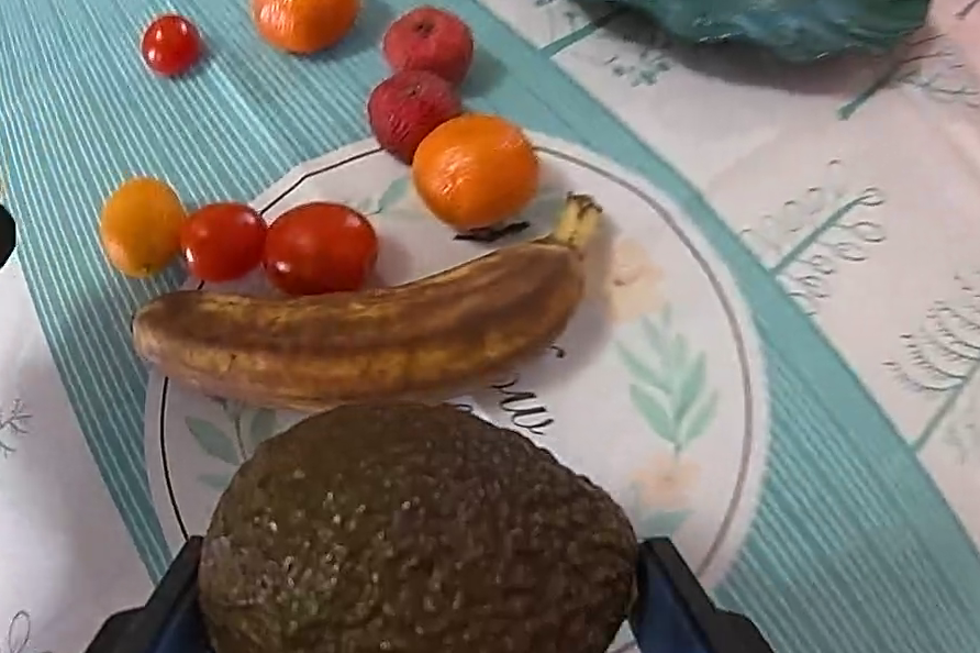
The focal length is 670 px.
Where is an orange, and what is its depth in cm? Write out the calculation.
Location: (477, 168)
Edges: (423, 204), (532, 143)
Size in the image = √((532 - 423)² + (204 - 143)²) = 125 px
Real size ≈ 4.0 cm
Depth = focal length · real size / size in the image = 670 · 4.0 / 125 = 21.4 cm
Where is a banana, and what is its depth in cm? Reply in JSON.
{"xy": [360, 327], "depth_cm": 18.3}
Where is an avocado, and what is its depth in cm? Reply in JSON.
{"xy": [420, 583], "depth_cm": 8.0}
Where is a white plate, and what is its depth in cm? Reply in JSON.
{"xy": [711, 380], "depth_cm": 20.2}
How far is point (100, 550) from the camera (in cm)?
20.2
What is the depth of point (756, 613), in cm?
17.6
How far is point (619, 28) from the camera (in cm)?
25.5
